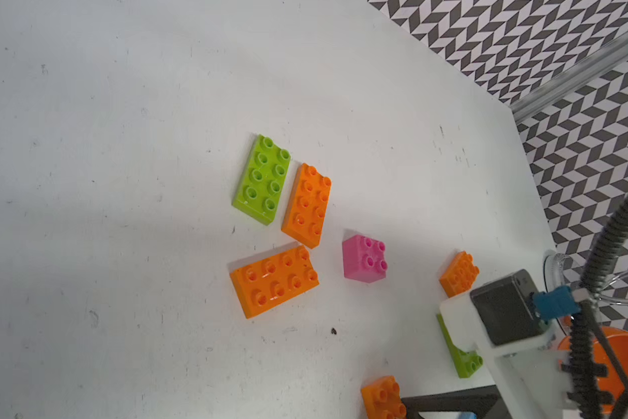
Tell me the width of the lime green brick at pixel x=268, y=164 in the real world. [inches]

Probably around 1.2 in.

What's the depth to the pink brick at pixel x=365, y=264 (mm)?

Its depth is about 279 mm.

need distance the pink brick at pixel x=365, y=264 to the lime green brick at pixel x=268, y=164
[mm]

That's roughly 109 mm.

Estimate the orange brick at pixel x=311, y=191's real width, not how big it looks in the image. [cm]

Probably around 3.2 cm.

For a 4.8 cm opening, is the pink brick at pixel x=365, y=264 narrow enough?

yes

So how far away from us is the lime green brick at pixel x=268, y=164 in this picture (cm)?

It's about 26.7 cm away.

